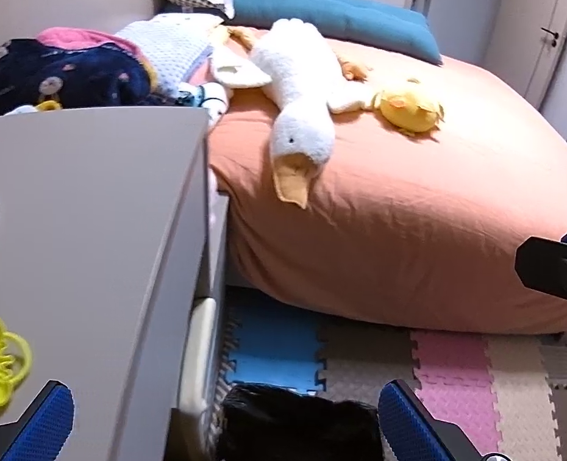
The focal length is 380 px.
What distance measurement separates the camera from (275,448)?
0.746m

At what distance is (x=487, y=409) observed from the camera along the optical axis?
931 millimetres

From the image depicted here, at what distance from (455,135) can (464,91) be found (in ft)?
1.880

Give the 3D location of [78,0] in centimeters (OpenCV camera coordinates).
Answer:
(-54.2, -69.6, 81.8)

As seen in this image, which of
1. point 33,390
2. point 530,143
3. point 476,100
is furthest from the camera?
point 476,100

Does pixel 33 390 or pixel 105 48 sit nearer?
pixel 33 390

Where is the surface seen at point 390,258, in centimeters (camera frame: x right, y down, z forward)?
(25.9, 6.0, 88.3)

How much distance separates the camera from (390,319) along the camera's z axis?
103.9 cm

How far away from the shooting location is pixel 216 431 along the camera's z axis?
641 millimetres

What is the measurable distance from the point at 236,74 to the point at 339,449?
3.229 ft

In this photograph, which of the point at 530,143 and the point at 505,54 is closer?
the point at 530,143

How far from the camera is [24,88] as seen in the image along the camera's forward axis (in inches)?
19.24

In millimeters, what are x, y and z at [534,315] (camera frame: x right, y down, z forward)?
(839, 235, 1018)

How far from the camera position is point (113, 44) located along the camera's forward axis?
556 millimetres

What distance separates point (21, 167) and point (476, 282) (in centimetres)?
102.1

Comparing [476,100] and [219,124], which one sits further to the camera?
[476,100]

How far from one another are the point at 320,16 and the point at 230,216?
1.361 metres

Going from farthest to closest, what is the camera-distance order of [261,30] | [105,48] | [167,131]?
[261,30], [105,48], [167,131]

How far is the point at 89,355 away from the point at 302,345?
0.898 m

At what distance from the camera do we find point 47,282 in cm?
19.7

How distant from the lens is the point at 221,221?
0.719m

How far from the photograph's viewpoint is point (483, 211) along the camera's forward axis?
85.8cm

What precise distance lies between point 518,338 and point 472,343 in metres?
0.238
